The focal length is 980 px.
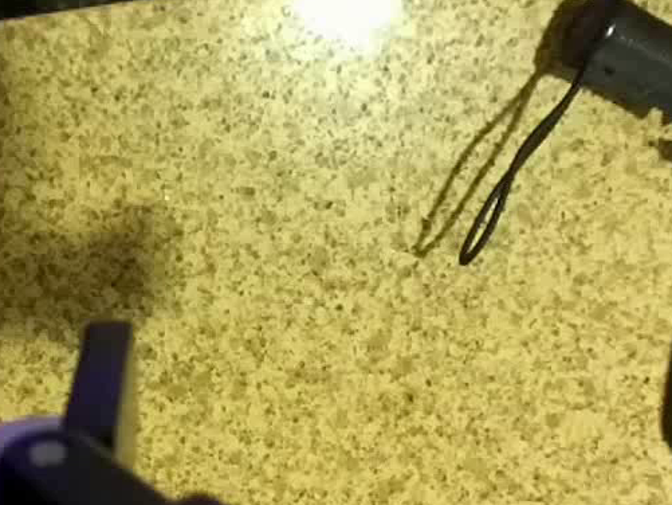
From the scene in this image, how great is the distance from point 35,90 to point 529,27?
211mm

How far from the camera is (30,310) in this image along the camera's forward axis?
0.410 metres

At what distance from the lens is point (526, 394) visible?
0.471 m

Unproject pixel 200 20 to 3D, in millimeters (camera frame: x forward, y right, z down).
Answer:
(403, -56, -95)

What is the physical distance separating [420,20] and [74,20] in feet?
0.475

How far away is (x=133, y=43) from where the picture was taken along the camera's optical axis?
0.399m

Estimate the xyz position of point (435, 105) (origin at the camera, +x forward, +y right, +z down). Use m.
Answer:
(0.433, 0.042, -0.063)

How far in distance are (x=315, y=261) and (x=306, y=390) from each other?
2.36 inches

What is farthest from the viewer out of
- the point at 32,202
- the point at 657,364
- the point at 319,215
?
the point at 657,364

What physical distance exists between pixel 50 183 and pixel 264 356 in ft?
0.398

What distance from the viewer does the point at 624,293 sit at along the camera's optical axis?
472 millimetres

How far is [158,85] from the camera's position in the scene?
404mm

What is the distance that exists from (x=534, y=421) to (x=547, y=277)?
6.9 centimetres

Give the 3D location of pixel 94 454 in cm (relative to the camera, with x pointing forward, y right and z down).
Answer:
(11.4, -2.9, 2.4)

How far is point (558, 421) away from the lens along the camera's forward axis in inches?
18.81

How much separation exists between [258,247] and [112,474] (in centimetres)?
31.9

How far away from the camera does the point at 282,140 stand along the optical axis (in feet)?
1.380

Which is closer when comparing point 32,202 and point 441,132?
point 32,202

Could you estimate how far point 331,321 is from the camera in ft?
1.451

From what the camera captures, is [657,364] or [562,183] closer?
[562,183]

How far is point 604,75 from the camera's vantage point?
1.370ft

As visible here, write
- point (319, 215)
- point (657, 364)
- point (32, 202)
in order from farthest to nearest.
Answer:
point (657, 364), point (319, 215), point (32, 202)

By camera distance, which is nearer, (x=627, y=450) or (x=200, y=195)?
(x=200, y=195)
